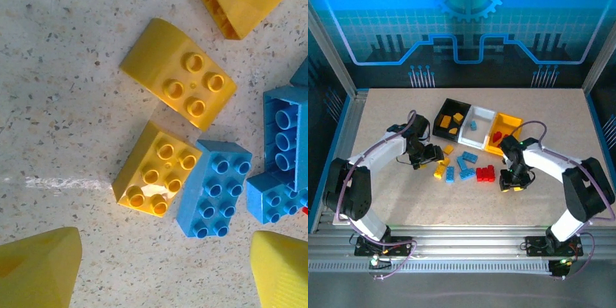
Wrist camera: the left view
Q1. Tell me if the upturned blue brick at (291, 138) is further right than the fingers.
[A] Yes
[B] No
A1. [A] Yes

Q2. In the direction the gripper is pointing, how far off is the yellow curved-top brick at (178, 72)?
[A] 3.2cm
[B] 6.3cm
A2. [B] 6.3cm

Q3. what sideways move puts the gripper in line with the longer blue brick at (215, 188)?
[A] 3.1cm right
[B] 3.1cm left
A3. [A] 3.1cm right

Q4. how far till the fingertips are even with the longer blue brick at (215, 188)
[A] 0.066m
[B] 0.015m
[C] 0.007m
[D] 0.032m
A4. [A] 0.066m

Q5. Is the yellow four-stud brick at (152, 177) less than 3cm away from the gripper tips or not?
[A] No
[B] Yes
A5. [A] No

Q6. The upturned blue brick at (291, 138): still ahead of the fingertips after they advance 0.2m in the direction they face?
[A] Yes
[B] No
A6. [B] No

